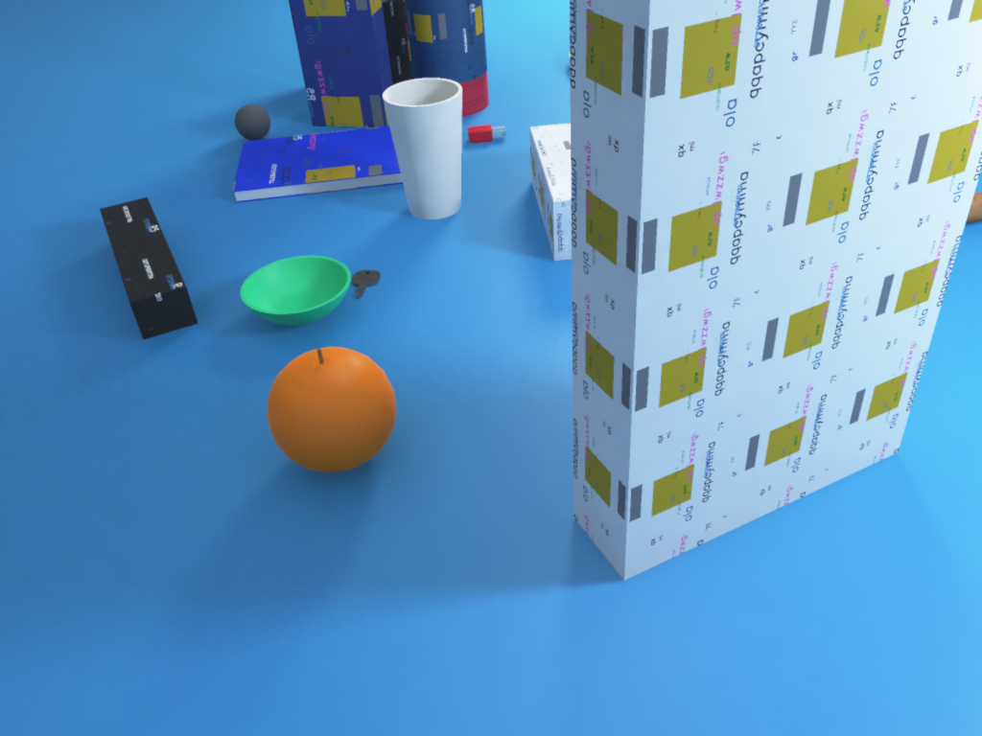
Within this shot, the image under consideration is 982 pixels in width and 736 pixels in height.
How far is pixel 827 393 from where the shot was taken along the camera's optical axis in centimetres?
47.1

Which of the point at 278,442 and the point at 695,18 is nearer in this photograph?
the point at 695,18

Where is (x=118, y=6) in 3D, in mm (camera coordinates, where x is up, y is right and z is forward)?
(637, -656, 1545)

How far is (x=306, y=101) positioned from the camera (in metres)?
1.105

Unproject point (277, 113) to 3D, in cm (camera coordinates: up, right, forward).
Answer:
(31.2, -26.2, 107.6)

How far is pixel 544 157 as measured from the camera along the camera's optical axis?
78.7 centimetres

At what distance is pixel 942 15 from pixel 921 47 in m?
0.014

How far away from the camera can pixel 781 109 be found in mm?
348

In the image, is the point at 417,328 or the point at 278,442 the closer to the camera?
the point at 278,442

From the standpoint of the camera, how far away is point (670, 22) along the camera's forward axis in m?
0.304

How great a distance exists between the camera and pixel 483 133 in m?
0.958

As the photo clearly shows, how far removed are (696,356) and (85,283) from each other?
588mm

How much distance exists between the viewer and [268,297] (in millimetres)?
720

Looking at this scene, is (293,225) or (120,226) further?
(293,225)

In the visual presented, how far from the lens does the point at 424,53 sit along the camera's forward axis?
990 mm

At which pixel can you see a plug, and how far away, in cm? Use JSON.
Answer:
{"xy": [485, 133], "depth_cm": 95.8}

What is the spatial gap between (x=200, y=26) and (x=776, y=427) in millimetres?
1267

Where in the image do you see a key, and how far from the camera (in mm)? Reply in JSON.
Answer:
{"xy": [364, 281], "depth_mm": 741}

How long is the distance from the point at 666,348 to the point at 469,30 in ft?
2.292
